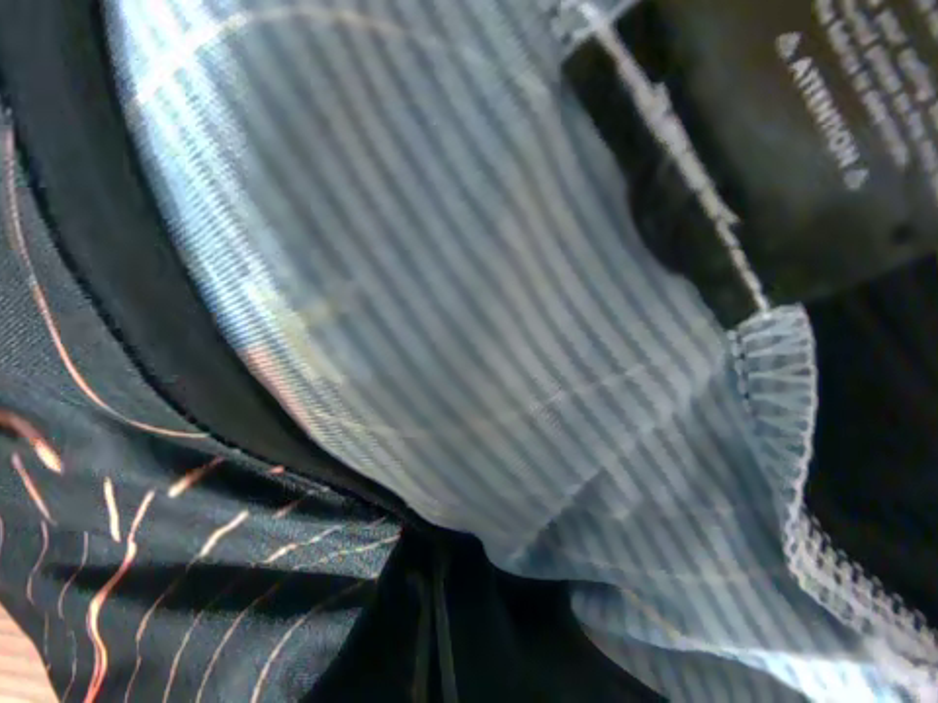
Tell the distance of the fingers tips to the black care label at x=894, y=86.

Roughly 0.082 m

